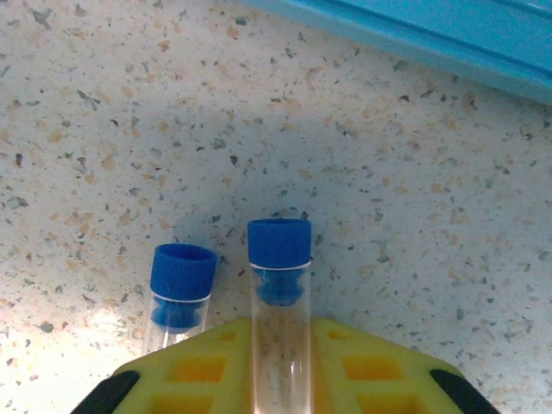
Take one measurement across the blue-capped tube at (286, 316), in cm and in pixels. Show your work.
Actual size ≈ 1.5 cm
Edges: (252, 316), (310, 316)
Apparent size = 310 - 252 = 58 px
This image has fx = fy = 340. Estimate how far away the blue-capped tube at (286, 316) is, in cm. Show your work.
Depth = focal length · actual size / apparent size = 340 · 1.5 / 58 = 8.8 cm
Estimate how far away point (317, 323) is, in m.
0.084
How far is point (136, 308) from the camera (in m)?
0.095
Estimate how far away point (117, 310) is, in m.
0.095
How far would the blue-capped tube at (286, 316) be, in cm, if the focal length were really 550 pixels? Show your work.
Depth = focal length · actual size / apparent size = 550 · 1.5 / 58 = 14.2 cm
